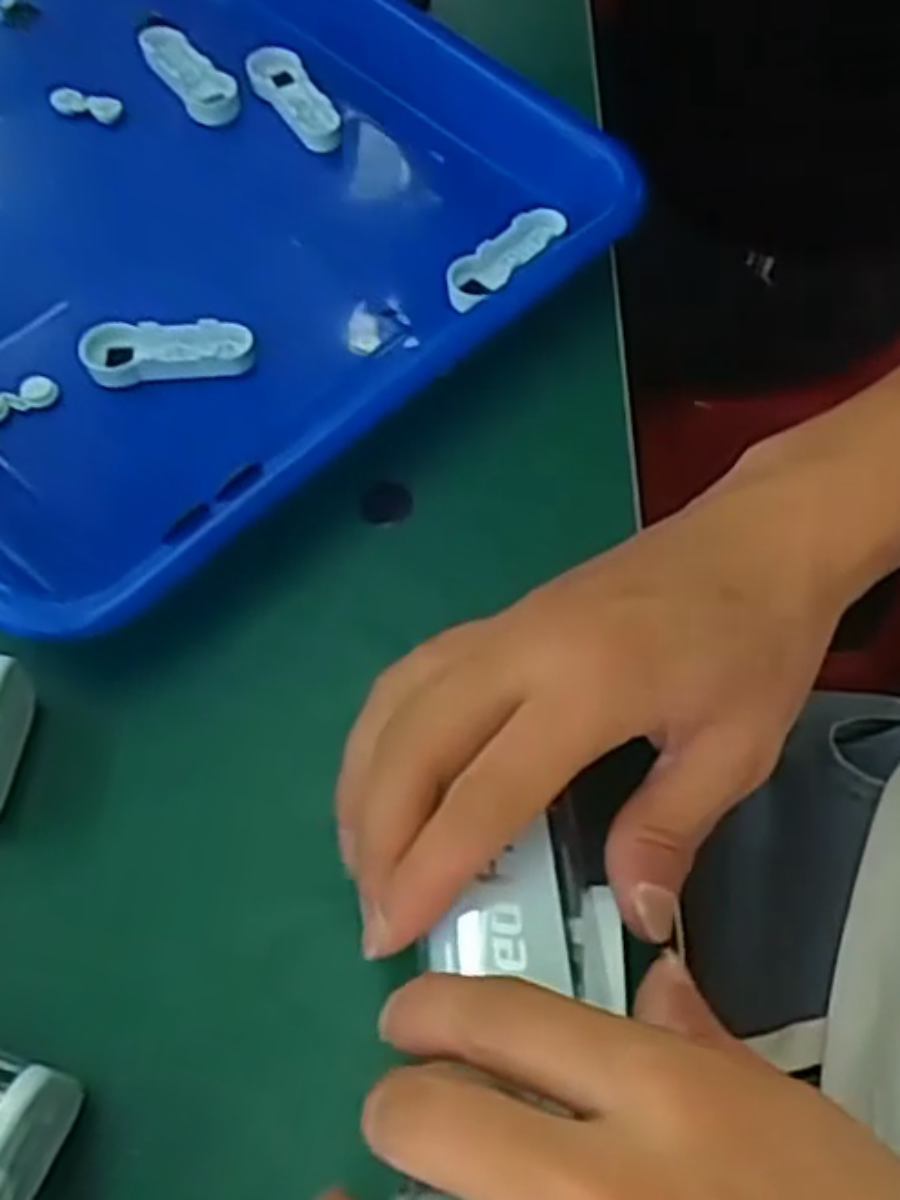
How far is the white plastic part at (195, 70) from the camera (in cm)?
40.3
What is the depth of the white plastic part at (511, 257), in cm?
36.5
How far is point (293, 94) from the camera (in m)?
0.39
